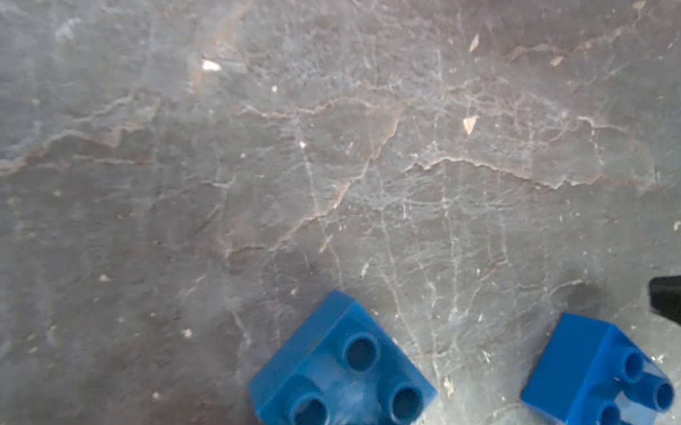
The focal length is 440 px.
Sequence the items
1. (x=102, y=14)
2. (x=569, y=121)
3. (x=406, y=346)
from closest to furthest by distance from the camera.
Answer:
(x=102, y=14), (x=406, y=346), (x=569, y=121)

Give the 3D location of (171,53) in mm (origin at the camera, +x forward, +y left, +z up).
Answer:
(110, 41, 37)

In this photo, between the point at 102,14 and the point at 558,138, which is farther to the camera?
the point at 558,138

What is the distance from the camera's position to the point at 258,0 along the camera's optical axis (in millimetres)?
117

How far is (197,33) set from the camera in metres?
0.112

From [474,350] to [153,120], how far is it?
109 millimetres

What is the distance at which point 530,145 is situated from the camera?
143 millimetres

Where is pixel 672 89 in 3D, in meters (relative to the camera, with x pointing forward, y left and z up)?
(0.166, -0.130, 0.045)

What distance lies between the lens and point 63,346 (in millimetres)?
102

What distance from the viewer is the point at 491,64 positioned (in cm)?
14.0

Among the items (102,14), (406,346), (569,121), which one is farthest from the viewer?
(569,121)

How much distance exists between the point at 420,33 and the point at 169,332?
104 mm

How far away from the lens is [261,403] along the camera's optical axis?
0.098 meters

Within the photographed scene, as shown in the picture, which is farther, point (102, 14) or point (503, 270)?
point (503, 270)

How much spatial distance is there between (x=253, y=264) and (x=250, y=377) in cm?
2.7

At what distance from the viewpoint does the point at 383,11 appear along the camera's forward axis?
128 millimetres

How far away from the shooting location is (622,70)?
158mm

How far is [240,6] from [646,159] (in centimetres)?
15.1

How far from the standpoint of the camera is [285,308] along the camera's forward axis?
4.61 inches

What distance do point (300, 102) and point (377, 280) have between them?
0.051 metres

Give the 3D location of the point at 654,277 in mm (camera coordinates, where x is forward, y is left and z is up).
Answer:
(160, -117, -23)

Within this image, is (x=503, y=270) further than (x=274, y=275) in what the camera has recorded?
Yes

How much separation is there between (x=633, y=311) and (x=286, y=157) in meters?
0.135
